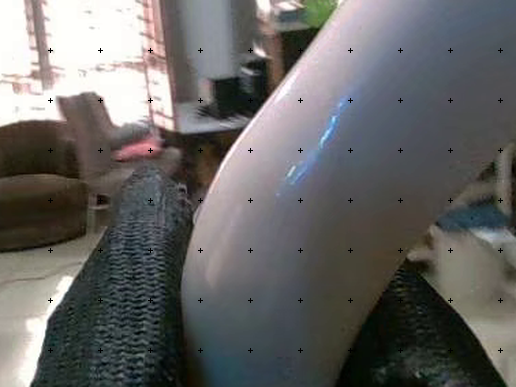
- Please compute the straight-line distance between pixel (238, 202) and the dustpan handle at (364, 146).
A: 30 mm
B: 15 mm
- B: 15 mm
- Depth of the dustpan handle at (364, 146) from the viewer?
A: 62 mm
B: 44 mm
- A: 62 mm
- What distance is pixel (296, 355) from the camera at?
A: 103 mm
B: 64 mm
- B: 64 mm
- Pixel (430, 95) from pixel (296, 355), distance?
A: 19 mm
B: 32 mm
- B: 32 mm
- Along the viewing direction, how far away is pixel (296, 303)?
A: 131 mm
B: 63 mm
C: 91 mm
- B: 63 mm
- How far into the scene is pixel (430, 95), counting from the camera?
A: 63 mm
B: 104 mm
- A: 63 mm
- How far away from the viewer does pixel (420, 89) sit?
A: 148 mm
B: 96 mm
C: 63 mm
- C: 63 mm
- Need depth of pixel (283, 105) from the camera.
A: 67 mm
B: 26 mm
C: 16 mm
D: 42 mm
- A: 67 mm
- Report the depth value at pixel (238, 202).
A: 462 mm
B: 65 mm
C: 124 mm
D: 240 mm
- B: 65 mm
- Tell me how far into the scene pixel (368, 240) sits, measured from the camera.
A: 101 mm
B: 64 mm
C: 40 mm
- B: 64 mm
